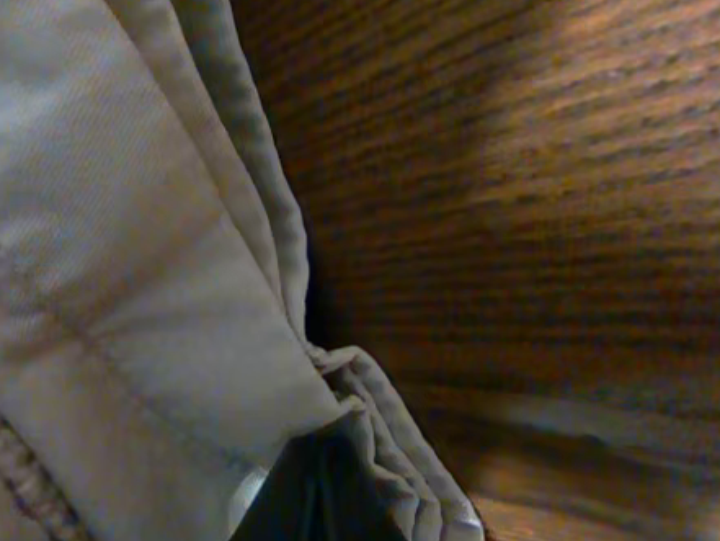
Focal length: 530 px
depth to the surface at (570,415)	0.071m
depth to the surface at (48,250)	0.085m
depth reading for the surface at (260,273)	0.083m
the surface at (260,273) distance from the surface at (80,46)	0.042m
